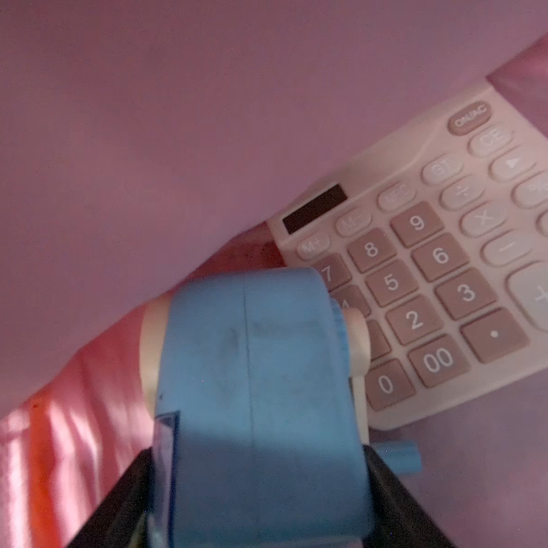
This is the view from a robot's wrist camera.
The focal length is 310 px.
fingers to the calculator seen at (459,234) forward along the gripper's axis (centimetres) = 6.5
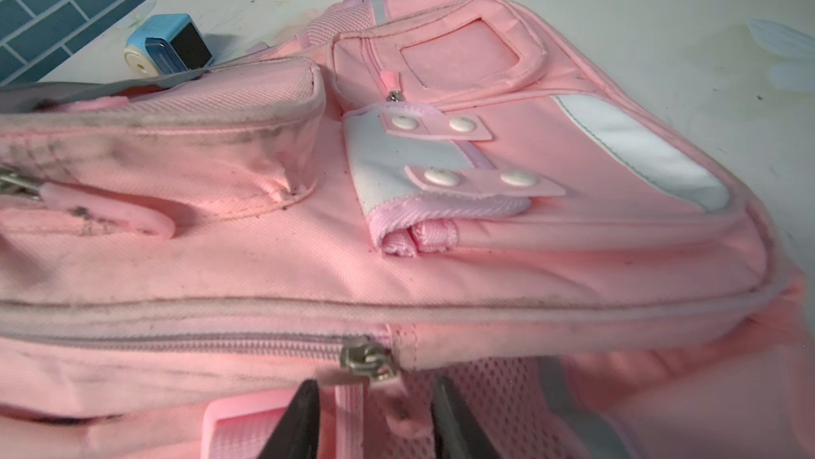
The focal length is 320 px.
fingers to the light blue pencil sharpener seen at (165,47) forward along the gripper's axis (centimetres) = 35.5
